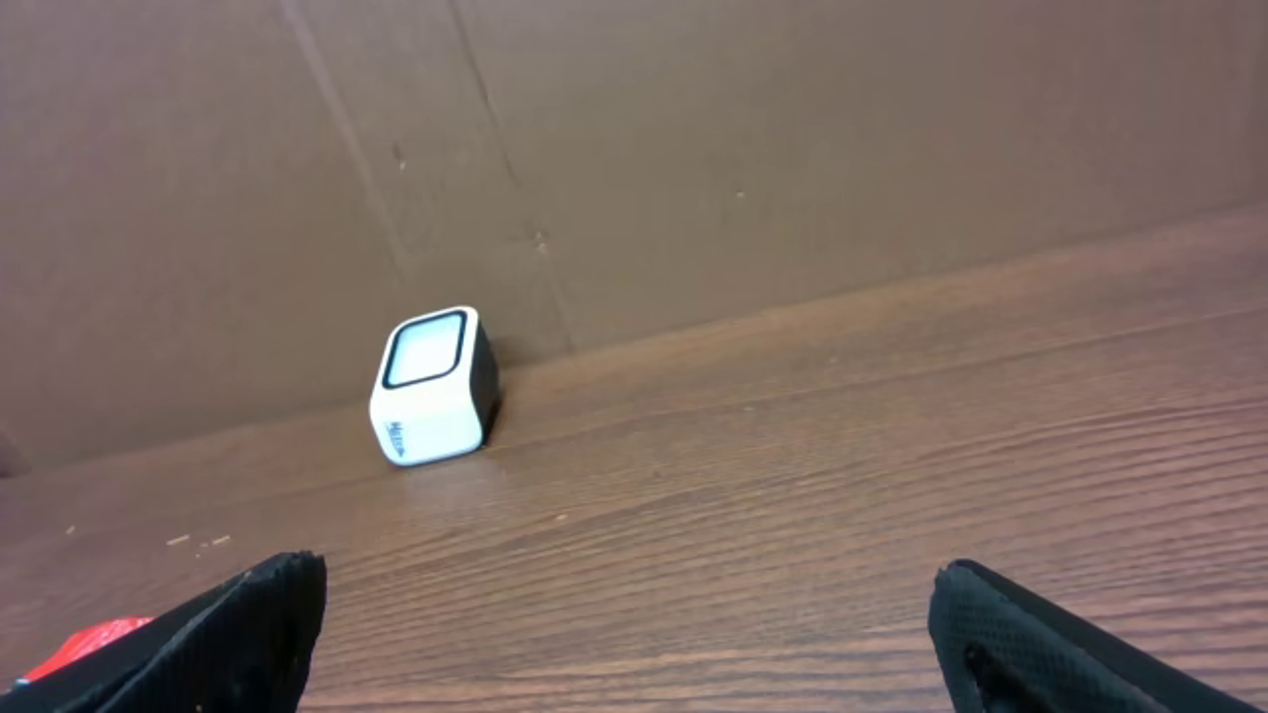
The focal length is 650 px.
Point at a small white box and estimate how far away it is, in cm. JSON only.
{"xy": [438, 393], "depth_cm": 52.3}
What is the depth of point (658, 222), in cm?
60.4
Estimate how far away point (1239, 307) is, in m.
0.427
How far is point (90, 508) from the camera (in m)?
0.665
